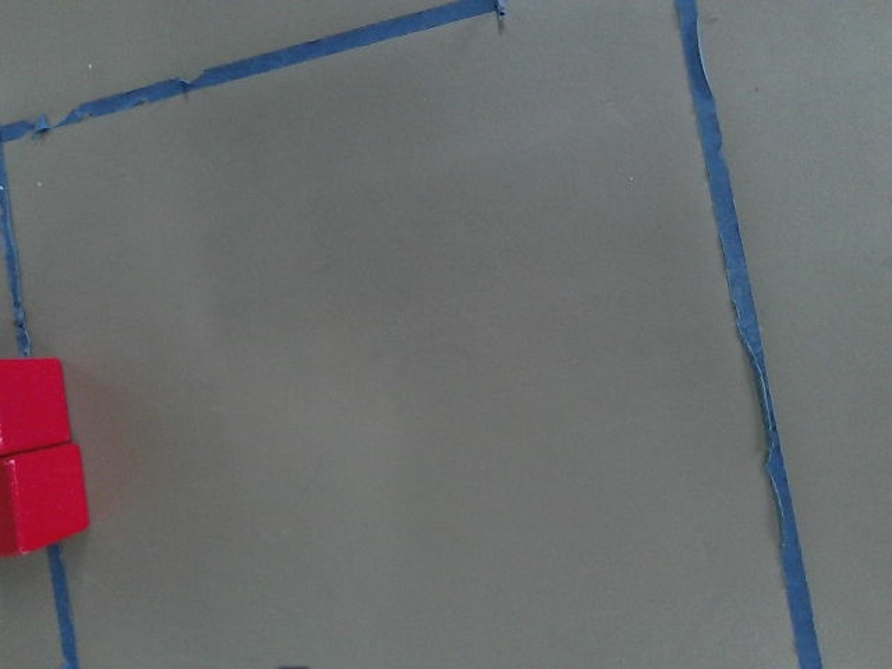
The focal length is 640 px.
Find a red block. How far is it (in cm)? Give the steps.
Location: (42, 481)
Edges: (33, 451), (46, 545)
Apparent span = √((46 − 33)² + (545 − 451)²) = 95 px
Real span ≈ 5.0 cm
Distance from the camera = focal length × real span / apparent span = 640 × 5.0 / 95 = 33.7 cm
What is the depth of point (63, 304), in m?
0.377
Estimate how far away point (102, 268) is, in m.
0.373
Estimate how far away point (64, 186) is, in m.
0.377
